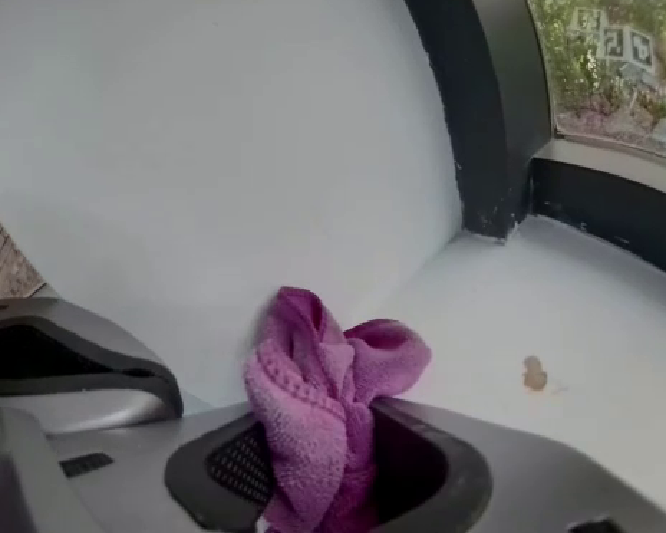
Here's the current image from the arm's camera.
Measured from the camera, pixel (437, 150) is 14.2 cm away.
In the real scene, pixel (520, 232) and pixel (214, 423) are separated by 23.1 cm, point to point.
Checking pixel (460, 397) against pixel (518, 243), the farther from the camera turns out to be pixel (518, 243).
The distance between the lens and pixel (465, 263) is 15.5 cm.
